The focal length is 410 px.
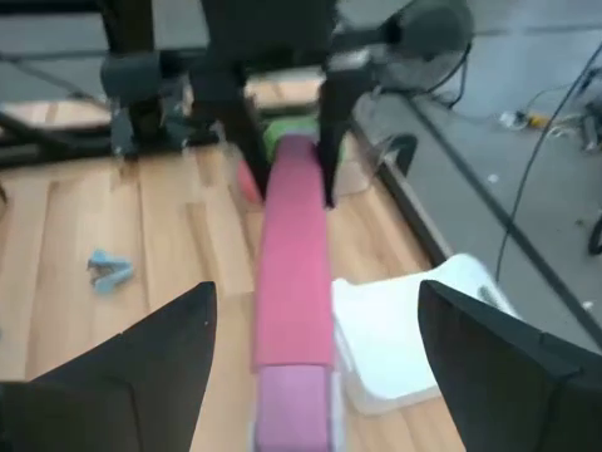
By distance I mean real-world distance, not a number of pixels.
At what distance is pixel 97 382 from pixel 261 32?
6.97 inches

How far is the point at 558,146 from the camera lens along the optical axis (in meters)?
2.301

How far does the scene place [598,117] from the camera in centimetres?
241.7

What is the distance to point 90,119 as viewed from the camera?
0.714 m

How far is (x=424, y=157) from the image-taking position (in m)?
2.124

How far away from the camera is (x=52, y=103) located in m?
0.735

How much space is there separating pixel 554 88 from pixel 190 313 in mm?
3243

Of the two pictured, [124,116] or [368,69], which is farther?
[124,116]

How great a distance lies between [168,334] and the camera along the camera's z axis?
7.2cm

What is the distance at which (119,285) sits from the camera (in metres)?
0.514

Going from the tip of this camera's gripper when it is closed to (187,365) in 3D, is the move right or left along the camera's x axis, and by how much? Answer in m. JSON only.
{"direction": "left", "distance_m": 0.028}

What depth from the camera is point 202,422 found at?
421 millimetres

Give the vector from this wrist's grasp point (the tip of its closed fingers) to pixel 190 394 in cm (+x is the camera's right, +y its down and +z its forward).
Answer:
(-2.8, 1.5, -2.8)

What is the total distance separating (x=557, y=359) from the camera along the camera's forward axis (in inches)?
2.58

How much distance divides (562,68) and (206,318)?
11.579 ft

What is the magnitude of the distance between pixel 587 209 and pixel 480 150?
565 millimetres

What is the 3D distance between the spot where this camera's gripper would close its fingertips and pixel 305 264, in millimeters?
74

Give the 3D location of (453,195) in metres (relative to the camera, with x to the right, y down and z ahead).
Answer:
(0.718, -0.145, 1.957)

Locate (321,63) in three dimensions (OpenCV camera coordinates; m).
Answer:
(0.011, -0.084, 0.212)

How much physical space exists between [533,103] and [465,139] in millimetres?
681

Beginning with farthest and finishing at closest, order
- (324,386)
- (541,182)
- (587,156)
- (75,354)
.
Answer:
1. (587,156)
2. (541,182)
3. (75,354)
4. (324,386)

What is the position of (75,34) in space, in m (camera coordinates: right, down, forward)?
(-1.466, -1.245, 2.571)

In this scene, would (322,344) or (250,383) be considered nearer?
(322,344)

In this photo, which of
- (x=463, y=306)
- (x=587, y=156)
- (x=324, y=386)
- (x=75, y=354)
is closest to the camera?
(x=463, y=306)

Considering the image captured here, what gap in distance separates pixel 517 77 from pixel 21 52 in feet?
10.344

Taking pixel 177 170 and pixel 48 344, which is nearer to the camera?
pixel 48 344

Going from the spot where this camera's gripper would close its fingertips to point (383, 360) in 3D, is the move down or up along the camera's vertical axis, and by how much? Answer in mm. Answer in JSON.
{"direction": "down", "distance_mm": 115}
